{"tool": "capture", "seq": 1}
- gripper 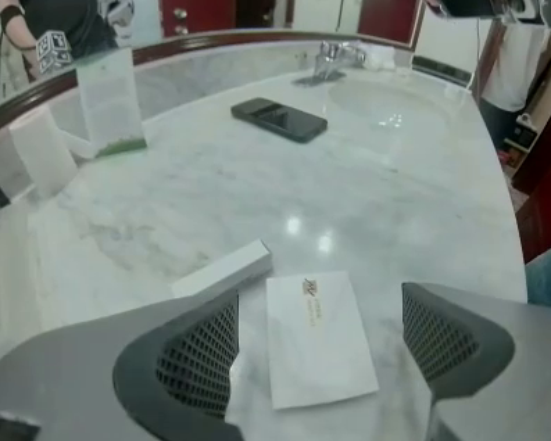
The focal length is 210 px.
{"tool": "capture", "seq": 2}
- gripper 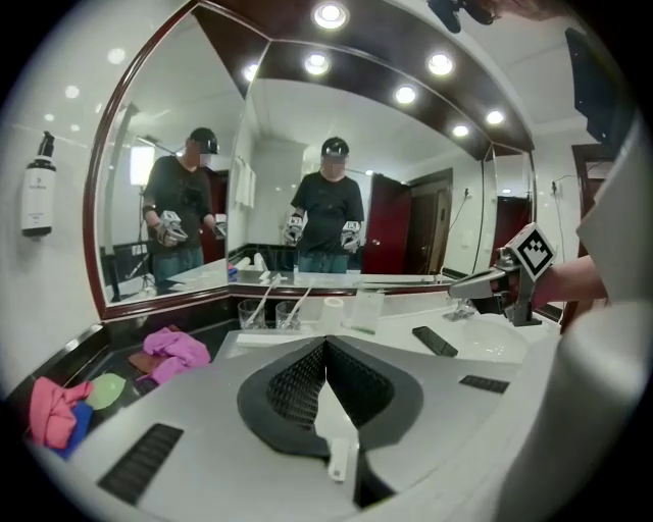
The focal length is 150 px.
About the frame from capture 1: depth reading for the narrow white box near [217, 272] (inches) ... 5.7
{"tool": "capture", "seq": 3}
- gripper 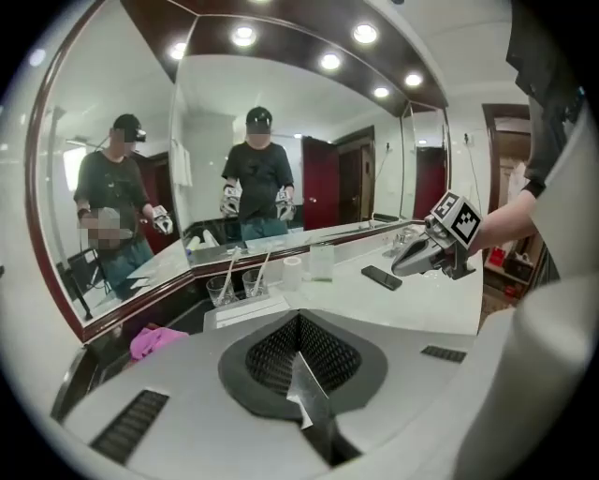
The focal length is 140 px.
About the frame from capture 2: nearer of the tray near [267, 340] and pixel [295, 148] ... tray near [267, 340]
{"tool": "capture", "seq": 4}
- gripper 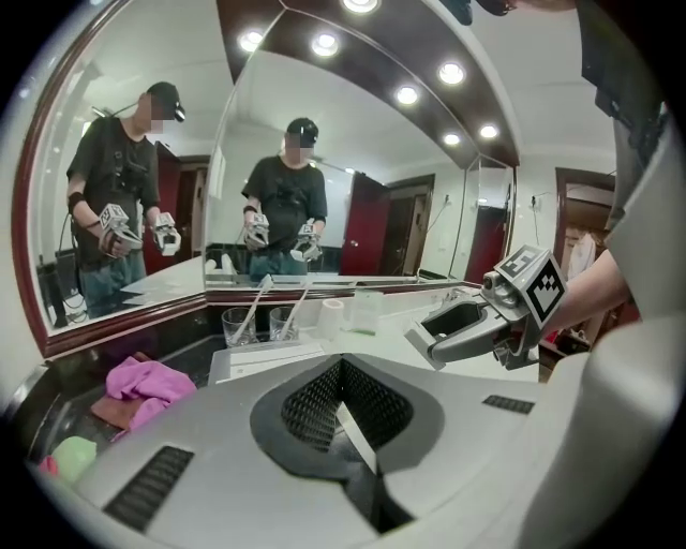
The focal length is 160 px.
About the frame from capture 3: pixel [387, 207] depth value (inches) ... 56.4
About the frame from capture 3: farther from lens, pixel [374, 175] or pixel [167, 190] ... pixel [374, 175]
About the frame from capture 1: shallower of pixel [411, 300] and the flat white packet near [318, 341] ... pixel [411, 300]
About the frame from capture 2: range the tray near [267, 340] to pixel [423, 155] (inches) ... 86.4
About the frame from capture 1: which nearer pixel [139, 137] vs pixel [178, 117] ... pixel [139, 137]
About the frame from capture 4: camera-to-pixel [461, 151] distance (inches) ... 36.8
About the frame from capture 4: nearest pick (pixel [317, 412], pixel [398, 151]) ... pixel [317, 412]
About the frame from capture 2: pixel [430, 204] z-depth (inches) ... 63.6
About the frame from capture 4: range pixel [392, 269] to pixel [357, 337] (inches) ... 82.4
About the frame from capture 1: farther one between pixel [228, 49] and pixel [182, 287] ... pixel [228, 49]
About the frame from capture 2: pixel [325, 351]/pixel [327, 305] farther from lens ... pixel [327, 305]
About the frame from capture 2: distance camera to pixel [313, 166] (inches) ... 68.8
